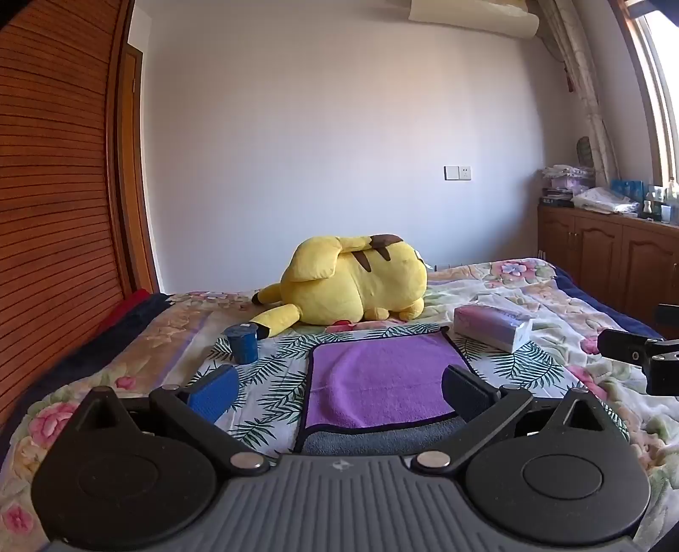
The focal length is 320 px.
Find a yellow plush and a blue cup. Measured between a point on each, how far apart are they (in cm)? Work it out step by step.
Yellow plush: at (361, 280), depth: about 78.2 cm
Blue cup: at (243, 343), depth: about 56.5 cm
Offset across the image: about 26.2 cm
Depth offset = 78.2 - 56.5 = 21.7 cm
Straight-line distance = sqrt(offset across the image^2 + depth offset^2) = sqrt(26.2^2 + 21.7^2) = 34.0 cm
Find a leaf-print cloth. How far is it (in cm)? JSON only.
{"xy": [272, 378], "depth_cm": 52.8}
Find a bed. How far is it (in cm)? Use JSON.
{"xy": [552, 297], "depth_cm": 81.5}
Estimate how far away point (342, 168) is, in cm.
164.1
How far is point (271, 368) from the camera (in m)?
0.561
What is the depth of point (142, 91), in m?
1.413
